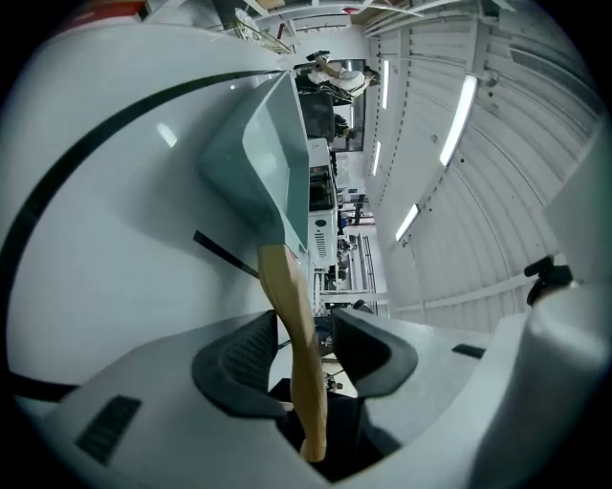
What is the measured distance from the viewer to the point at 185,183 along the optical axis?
62 mm

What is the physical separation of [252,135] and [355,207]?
554.7 cm

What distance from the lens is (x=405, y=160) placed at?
279.2cm

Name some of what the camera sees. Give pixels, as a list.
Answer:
- handle (293, 296)

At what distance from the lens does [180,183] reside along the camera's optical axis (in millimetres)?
59

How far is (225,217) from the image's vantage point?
9.4 centimetres

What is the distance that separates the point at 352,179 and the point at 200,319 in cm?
565.2

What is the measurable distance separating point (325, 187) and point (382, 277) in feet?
15.575

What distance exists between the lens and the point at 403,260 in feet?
10.935

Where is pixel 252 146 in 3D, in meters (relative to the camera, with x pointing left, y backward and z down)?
(0.057, -0.137, -0.106)

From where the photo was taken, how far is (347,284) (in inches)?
161.73

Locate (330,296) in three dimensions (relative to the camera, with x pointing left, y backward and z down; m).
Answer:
(-0.757, -4.122, 1.609)

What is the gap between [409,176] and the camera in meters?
2.756

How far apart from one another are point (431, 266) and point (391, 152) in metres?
3.195

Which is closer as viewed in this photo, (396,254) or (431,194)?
(431,194)

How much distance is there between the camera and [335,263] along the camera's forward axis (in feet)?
1.450

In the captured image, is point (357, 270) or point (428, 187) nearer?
point (428, 187)

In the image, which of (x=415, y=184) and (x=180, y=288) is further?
(x=415, y=184)
